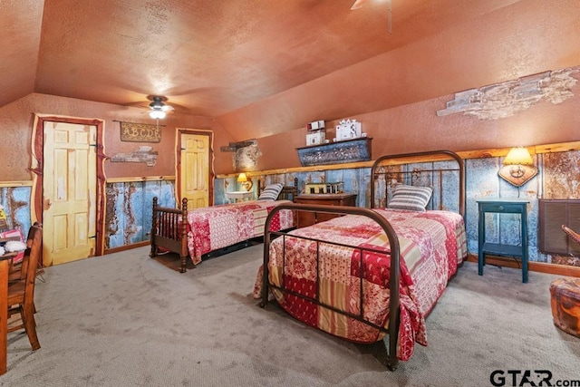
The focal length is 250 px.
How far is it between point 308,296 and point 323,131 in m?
3.23

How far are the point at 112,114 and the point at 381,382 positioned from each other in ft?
17.3

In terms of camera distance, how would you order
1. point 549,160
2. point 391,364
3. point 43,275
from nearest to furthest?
point 391,364 → point 549,160 → point 43,275

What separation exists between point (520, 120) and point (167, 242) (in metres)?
4.59

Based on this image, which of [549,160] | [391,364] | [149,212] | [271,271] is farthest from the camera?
[149,212]

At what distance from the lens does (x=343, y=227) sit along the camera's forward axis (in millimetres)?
2330

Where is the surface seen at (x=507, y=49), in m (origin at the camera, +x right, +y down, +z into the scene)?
(2.23, -1.47, 2.59)

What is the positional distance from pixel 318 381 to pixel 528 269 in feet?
9.61

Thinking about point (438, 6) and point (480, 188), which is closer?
point (438, 6)

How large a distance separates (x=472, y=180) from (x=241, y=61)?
320cm

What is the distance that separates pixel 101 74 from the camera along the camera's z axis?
10.5 ft

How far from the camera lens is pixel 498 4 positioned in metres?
2.23

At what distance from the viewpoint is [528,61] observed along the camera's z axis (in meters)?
2.62

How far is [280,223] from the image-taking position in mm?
4371

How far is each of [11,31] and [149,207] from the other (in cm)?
337

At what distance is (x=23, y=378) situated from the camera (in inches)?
56.4

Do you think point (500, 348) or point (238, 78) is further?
point (238, 78)

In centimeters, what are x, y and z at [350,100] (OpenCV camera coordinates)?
(93, -144, 392)

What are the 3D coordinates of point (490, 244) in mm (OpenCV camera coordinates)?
(2276, 575, 2875)

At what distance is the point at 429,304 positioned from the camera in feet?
5.79

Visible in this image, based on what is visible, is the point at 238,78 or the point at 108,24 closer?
the point at 108,24

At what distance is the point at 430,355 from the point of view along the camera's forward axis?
1.54 metres

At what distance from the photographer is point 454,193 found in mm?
3289
